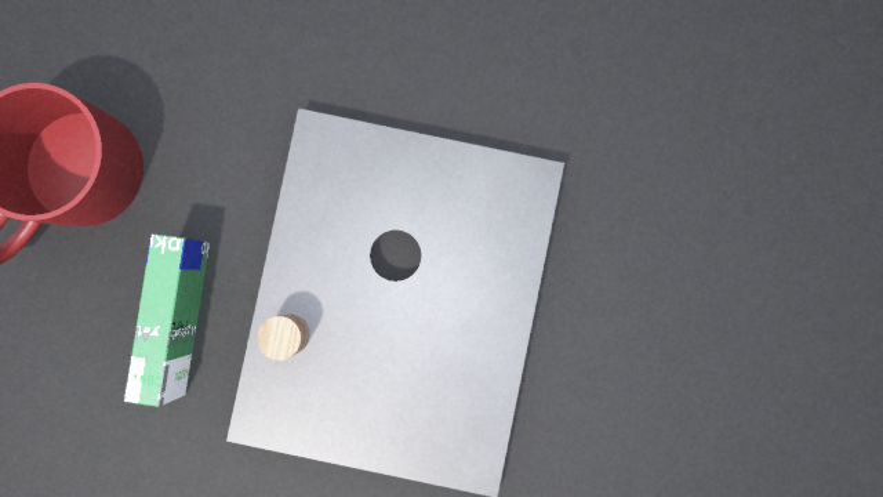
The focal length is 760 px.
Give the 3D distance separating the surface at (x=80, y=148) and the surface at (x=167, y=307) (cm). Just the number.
13.0
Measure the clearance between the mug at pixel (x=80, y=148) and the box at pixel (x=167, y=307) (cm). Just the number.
3.7
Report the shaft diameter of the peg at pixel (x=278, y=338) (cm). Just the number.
2.5
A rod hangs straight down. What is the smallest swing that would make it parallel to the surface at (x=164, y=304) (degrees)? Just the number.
90
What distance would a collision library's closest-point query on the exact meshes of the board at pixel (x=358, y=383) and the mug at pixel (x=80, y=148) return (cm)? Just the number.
9.2
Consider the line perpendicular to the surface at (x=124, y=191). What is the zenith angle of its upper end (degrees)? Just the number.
88
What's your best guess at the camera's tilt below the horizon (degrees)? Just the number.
88
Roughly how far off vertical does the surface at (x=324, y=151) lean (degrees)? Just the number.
90
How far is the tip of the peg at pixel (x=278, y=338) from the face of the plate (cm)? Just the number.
3.1
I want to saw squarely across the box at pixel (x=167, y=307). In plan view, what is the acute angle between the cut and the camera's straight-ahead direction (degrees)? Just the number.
82
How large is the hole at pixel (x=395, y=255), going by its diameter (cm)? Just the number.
3.2
